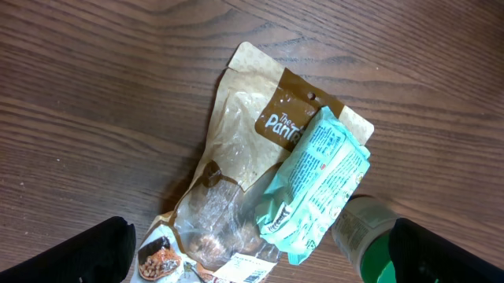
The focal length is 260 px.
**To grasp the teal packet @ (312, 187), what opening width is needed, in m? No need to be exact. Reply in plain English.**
The teal packet @ (312, 187) measures 0.07 m across.

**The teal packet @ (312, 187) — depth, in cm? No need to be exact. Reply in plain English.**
The camera sees the teal packet @ (312, 187) at a depth of 21 cm.

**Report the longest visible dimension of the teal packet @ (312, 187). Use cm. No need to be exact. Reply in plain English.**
At its longest, the teal packet @ (312, 187) measures roughly 12 cm.

